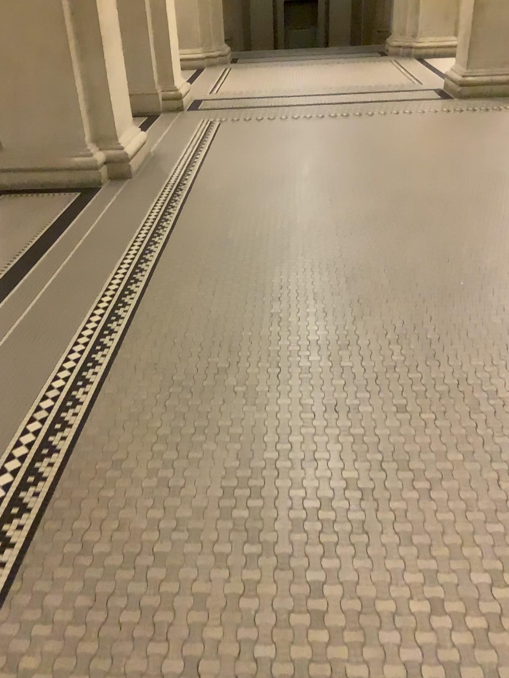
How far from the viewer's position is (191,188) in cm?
434

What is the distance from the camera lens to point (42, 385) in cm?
228

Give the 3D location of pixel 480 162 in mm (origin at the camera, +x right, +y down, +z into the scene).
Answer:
(1728, -1348, 4637)

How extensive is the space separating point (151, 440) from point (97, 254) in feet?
5.56

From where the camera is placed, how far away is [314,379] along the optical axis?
7.36ft

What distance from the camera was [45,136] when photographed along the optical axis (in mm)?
4364

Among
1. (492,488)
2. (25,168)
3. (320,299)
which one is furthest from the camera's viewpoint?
(25,168)

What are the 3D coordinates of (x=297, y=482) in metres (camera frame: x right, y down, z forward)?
(0.13, 0.42, 1.80)

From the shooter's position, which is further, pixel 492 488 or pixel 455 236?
pixel 455 236

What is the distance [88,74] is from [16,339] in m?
2.52

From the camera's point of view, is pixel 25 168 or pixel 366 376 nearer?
pixel 366 376

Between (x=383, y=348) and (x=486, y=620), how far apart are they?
1.18 metres

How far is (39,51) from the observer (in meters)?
4.07

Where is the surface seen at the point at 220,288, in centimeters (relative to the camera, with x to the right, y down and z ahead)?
(-17, -24, 293)

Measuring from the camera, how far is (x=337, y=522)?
1.66m

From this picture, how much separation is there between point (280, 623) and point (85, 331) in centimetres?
160

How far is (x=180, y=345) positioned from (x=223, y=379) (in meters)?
0.32

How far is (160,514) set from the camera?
5.62 ft

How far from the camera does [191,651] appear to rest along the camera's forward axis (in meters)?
1.36

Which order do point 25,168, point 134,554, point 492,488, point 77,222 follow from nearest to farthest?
1. point 134,554
2. point 492,488
3. point 77,222
4. point 25,168

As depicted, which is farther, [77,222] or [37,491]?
[77,222]

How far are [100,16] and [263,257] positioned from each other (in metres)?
2.33

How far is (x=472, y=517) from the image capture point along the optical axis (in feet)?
5.44
